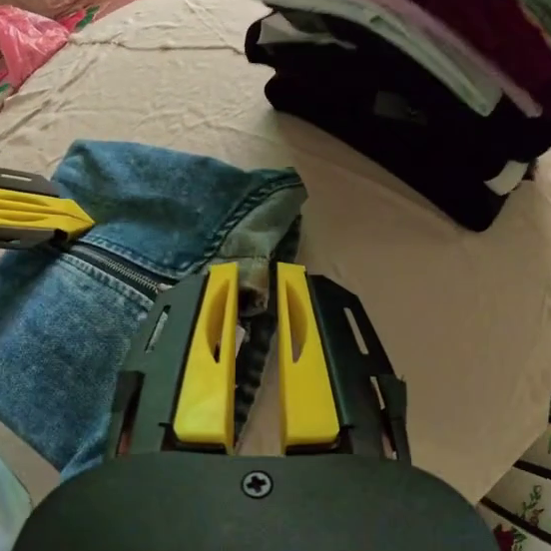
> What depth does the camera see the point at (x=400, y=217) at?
~28.7 cm
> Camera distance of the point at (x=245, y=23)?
~41.3 cm
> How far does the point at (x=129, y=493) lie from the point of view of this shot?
~4.1 cm
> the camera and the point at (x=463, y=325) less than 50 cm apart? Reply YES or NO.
YES
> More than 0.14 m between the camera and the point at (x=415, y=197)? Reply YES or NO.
YES
